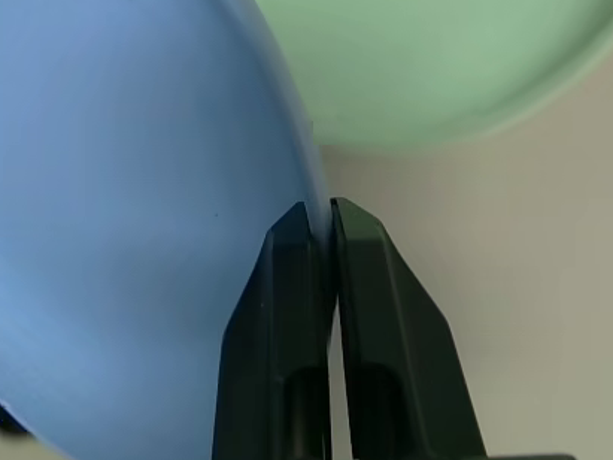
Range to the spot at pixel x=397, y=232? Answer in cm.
Roughly 22.6cm from the viewpoint.

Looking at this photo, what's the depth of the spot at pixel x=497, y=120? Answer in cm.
It's roughly 21.1cm from the lens.

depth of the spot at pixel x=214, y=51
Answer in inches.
The spot at pixel x=214, y=51 sits about 5.1in away.

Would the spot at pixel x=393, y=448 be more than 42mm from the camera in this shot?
yes

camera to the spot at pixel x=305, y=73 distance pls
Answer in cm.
Roughly 24.6cm from the viewpoint.

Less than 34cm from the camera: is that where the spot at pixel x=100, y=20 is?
yes

